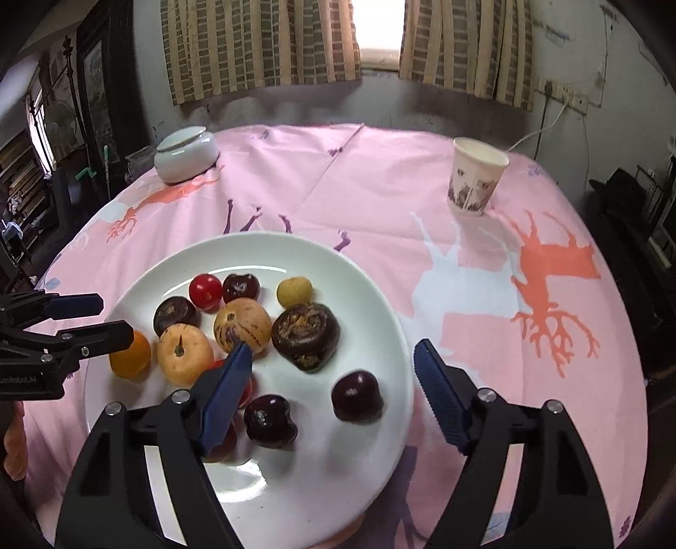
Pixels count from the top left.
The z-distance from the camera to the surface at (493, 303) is 195 millimeters.
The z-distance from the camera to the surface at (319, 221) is 295 millimeters.
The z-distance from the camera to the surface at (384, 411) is 135 millimeters.
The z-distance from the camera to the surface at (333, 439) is 136 millimeters.
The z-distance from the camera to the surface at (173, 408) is 62 millimeters.
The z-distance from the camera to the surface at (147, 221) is 330 millimeters.
